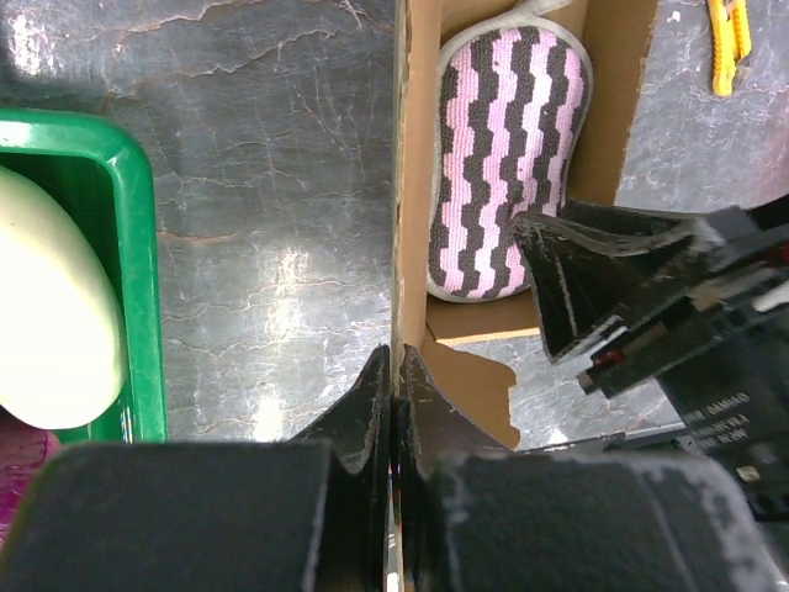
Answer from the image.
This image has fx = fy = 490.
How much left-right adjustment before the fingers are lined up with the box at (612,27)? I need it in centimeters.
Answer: 10.6 to the right
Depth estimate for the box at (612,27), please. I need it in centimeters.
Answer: 23.4
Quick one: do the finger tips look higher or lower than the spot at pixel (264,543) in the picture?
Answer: Higher
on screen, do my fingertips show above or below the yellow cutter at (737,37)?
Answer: Below
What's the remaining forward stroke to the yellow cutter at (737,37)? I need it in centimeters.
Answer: 25.7
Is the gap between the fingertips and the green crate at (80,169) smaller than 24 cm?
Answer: Yes
